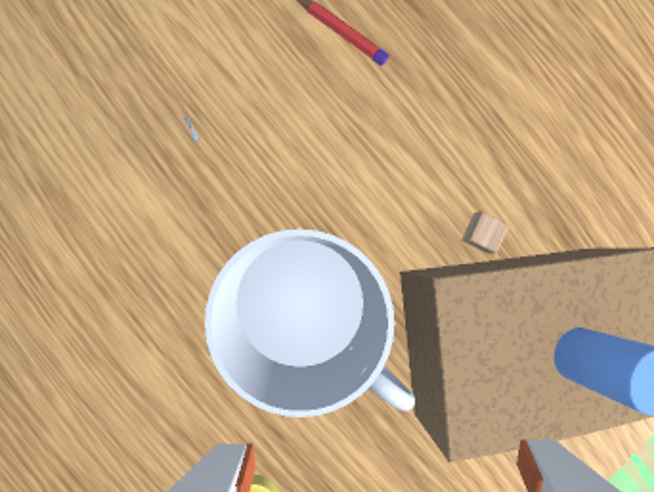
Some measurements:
Along its own axes, the gripper should go toward the pencil by 1.7 cm left and 11.6 cm up.
Measured along the approach axis, the fingertips are short of the box seen at (513, 339) by 16.5 cm.
In the photo, the box seen at (513, 339) is found to the right of the gripper.
The Euclidean distance from the gripper fingertips to the cylinder is 15.0 cm.
In the pointing direction, the distance still to close between the jaws and the block seen at (484, 232) is 25.6 cm.
Compared with the jaws, the mug is off to the left.
